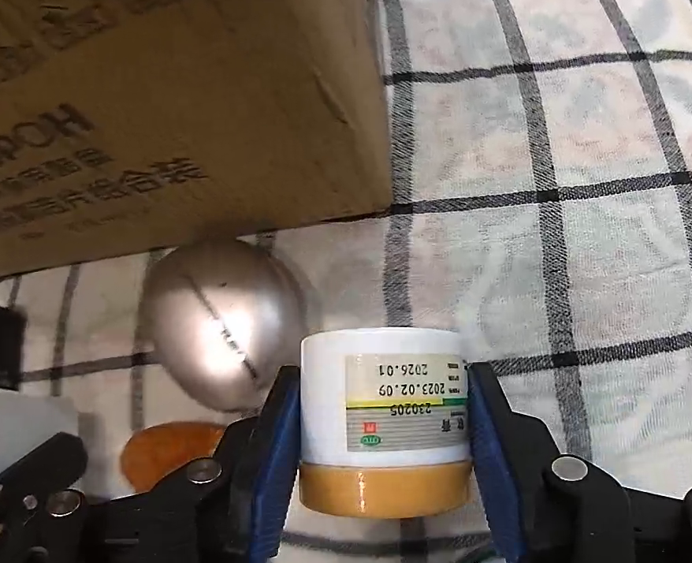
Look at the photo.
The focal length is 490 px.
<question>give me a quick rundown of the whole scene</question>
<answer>The gripper is holding a small white jar upside down, with its orange-tan lid at the bottom and a printed label facing the camera. Behind it on a white cloth with dark check lines are a shiny silver rounded object, an orange-brown object and a cardboard box.</answer>
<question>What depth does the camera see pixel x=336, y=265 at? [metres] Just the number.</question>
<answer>0.168</answer>
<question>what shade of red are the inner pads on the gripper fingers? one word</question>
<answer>Blue</answer>
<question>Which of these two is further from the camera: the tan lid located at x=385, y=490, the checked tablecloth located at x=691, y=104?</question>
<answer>checked tablecloth</answer>
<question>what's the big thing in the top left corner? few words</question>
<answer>a brown cardboard box</answer>
